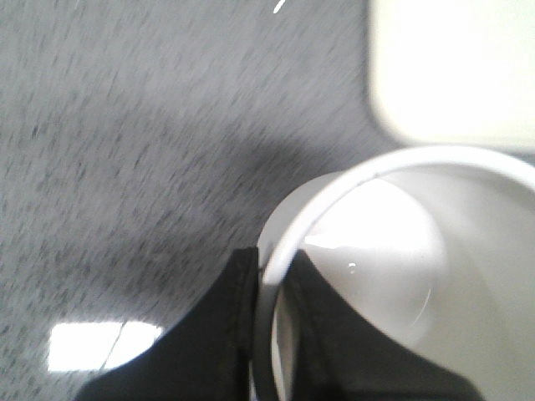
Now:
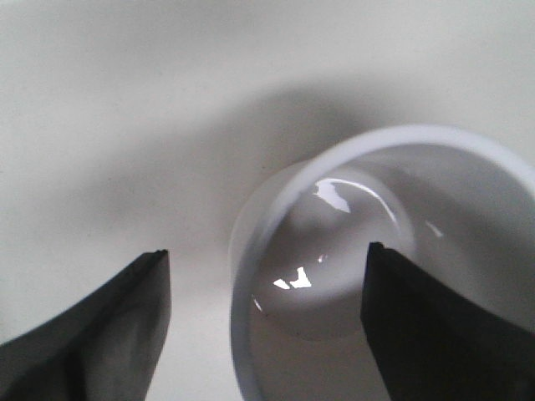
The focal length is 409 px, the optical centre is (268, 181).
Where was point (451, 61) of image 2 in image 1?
out of view
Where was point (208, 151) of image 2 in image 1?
out of view
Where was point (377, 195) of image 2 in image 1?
out of view
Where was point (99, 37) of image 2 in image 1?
out of view
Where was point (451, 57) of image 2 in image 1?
out of view
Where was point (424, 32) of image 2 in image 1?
out of view
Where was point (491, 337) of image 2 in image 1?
on the gripper
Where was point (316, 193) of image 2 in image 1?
out of view
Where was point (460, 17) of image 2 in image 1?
out of view
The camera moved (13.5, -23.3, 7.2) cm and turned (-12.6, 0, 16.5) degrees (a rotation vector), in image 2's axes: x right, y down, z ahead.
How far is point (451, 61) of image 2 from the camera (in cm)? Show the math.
Match in image 1: out of view, so can't triangulate
Estimated depth ≈ 18.9 cm
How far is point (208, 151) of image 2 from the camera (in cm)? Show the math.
Match in image 1: out of view, so can't triangulate
Estimated depth ≈ 17.4 cm
